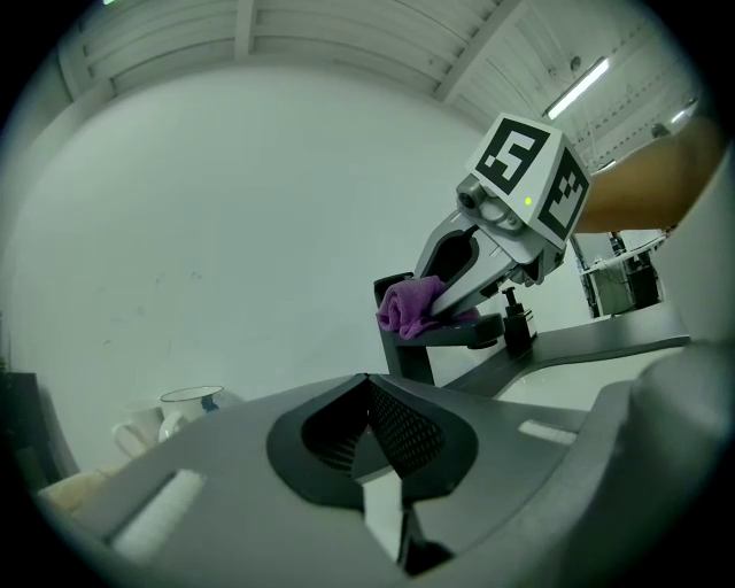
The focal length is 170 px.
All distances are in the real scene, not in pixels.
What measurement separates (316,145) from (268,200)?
207 millimetres

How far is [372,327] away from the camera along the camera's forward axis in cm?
26.0

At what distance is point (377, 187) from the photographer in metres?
0.344

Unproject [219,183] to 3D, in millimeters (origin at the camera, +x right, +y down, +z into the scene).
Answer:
(-276, -203, 231)

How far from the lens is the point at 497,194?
0.331 feet

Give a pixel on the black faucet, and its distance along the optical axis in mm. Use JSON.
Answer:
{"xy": [405, 354], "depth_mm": 189}

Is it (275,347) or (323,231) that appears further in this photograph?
(323,231)

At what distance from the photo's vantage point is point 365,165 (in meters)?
0.353

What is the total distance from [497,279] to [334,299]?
204 millimetres

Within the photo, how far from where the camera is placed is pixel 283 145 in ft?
0.980

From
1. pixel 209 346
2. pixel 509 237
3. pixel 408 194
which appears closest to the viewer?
pixel 509 237

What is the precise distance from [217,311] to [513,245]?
1.097ft

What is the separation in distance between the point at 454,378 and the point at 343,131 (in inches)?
25.70

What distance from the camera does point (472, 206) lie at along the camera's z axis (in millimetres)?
134

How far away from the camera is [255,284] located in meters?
0.218

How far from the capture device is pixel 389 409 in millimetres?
75

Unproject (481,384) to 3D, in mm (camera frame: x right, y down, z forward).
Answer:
(182, 148, 230)

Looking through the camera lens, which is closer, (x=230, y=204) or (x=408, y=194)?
(x=230, y=204)
